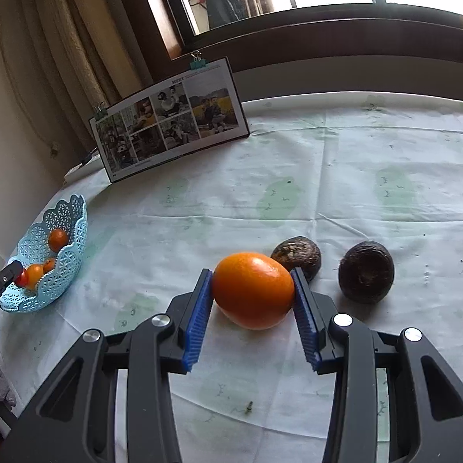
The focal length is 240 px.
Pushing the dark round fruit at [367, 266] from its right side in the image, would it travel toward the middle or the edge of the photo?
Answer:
the middle
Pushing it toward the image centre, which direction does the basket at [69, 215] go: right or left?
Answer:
right
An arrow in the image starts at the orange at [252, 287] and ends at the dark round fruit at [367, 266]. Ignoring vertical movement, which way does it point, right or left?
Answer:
right
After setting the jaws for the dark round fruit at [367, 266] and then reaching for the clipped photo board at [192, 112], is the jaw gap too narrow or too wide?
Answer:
too narrow
